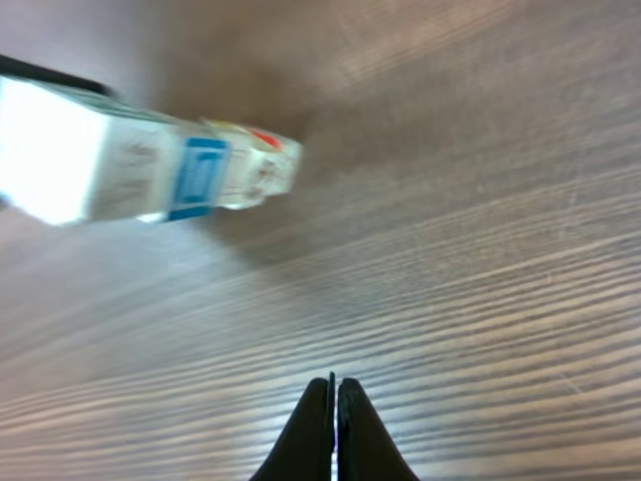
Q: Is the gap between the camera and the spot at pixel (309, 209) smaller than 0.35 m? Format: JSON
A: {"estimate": true}
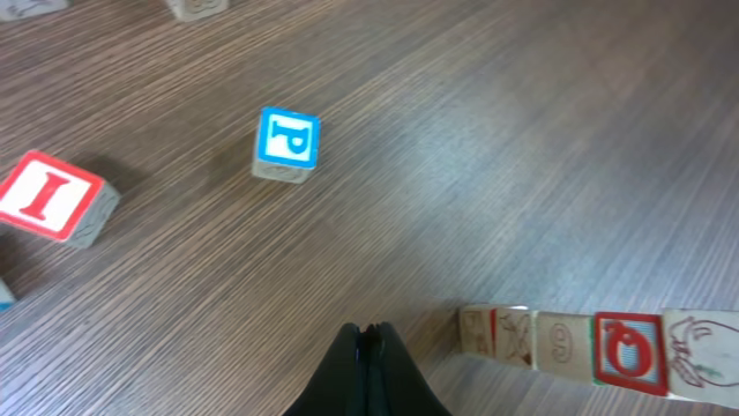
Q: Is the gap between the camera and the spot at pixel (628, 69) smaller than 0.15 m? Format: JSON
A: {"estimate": false}
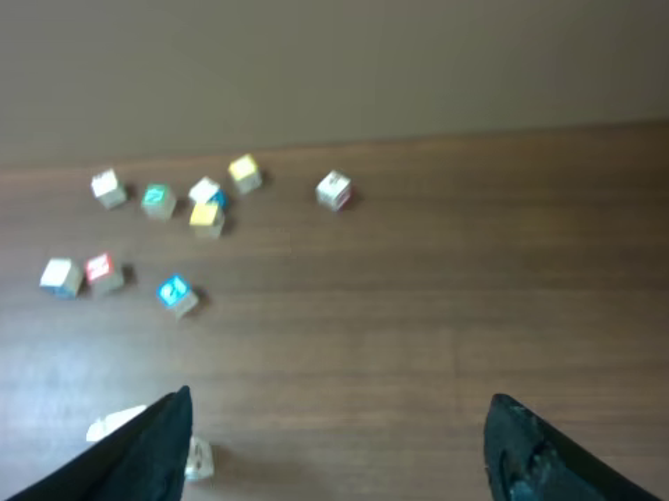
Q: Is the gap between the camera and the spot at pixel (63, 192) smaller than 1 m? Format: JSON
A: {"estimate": true}
